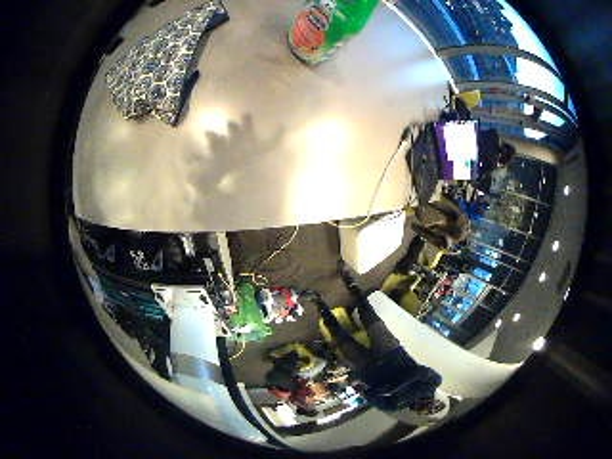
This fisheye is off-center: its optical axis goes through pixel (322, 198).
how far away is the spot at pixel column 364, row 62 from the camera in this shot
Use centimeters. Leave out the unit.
30.8
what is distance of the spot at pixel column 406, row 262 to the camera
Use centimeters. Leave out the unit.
198.1
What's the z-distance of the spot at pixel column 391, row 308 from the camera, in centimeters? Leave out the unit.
137.5
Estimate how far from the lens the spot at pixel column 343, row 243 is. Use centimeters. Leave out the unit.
121.5
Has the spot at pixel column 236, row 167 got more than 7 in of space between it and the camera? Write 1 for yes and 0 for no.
1
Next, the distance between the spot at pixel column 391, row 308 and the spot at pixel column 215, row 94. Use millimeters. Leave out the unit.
2240
